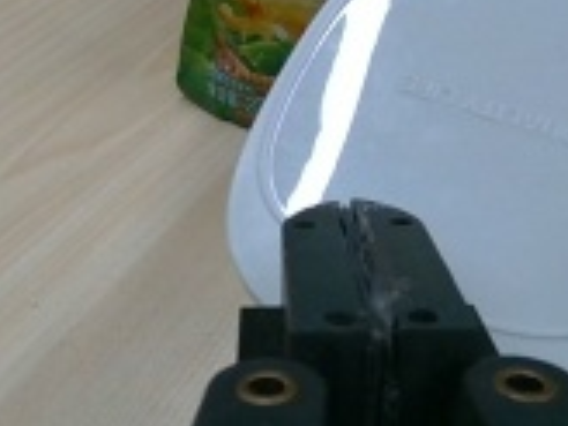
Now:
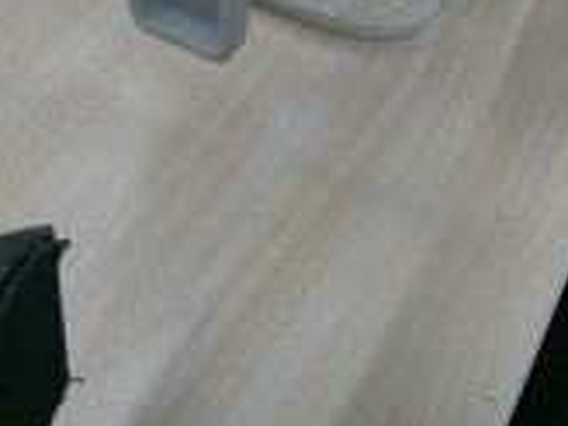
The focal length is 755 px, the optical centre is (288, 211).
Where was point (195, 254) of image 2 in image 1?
out of view
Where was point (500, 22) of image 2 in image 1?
out of view
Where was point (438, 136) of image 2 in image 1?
out of view
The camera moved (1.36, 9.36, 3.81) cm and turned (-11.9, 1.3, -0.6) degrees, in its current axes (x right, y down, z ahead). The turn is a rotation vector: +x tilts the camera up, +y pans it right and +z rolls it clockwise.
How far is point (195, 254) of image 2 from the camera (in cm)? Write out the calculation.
Match in image 1: out of view, so can't triangulate
Depth ≈ 14.2 cm
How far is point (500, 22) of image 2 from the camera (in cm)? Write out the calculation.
Match in image 1: out of view, so can't triangulate
Depth ≈ 18.1 cm
